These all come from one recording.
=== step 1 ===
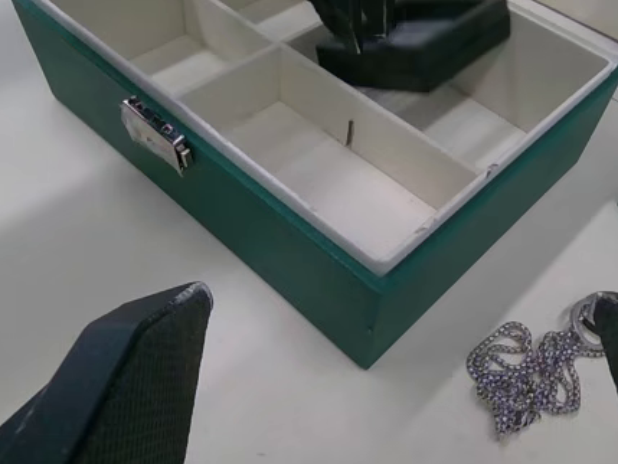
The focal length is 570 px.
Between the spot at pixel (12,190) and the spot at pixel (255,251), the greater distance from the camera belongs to the spot at pixel (12,190).
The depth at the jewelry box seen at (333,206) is twenty-six centimetres.
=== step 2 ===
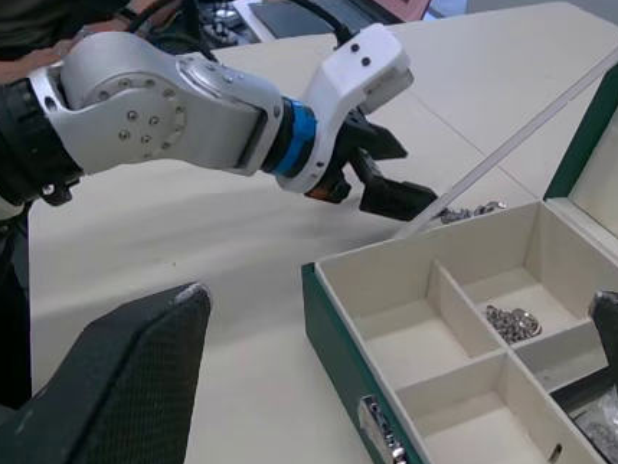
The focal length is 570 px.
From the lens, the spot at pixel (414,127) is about fifty-five centimetres away.
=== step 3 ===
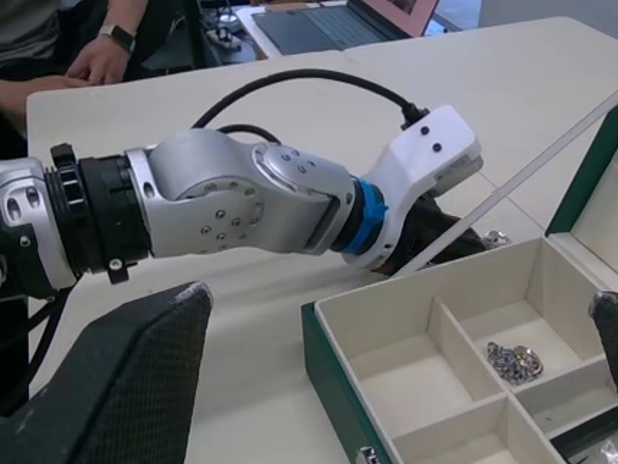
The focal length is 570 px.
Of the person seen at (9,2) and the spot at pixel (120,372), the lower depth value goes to the spot at pixel (120,372).
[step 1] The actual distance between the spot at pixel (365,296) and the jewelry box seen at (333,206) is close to nine centimetres.
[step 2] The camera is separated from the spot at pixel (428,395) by twenty-nine centimetres.
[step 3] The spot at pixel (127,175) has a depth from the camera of twenty-nine centimetres.
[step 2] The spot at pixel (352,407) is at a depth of twenty-nine centimetres.
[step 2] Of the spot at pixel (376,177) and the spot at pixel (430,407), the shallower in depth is the spot at pixel (430,407).
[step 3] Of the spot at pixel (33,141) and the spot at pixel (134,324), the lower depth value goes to the spot at pixel (134,324).
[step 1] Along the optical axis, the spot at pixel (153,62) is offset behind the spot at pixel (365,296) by fourteen centimetres.
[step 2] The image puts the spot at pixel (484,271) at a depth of thirty-eight centimetres.
